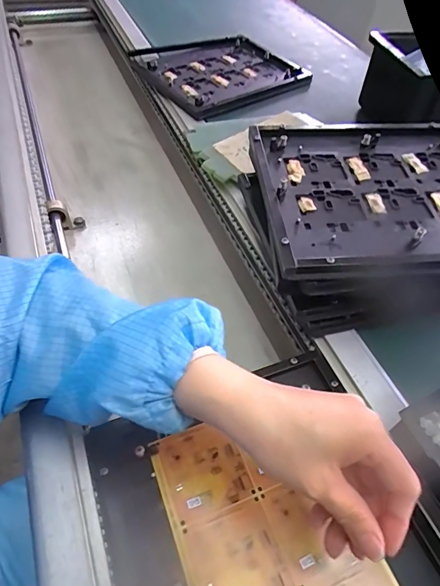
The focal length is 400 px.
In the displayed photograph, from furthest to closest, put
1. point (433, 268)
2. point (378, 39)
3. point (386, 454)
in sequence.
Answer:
point (378, 39)
point (433, 268)
point (386, 454)

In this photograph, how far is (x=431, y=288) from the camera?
15.60 inches

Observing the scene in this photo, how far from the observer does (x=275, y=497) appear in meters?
0.324

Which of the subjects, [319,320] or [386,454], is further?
[319,320]

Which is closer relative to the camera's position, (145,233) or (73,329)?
(73,329)

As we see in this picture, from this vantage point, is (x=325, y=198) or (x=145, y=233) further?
(x=145, y=233)

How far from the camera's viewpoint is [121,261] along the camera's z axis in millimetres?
644

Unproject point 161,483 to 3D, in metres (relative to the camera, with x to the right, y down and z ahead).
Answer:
(-0.048, 0.156, 0.323)

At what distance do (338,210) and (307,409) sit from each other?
0.795ft

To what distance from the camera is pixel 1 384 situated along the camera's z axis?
10.86 inches

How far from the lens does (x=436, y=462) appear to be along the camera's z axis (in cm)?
31.0

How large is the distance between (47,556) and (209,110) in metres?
0.657

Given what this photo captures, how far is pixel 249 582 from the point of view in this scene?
0.940ft

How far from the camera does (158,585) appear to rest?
11.21 inches

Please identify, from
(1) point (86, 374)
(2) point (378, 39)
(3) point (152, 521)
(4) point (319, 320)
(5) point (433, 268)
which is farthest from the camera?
(2) point (378, 39)

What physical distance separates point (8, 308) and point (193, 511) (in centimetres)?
20.9

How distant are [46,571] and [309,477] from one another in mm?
197

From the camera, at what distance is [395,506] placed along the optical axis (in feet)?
0.781

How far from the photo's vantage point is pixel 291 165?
449 mm

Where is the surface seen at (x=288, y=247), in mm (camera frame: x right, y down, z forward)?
(62, -41, 357)

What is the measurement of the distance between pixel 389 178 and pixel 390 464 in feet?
1.060

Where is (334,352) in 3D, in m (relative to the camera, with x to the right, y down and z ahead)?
(0.120, 0.063, 0.414)

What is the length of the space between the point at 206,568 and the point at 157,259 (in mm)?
462
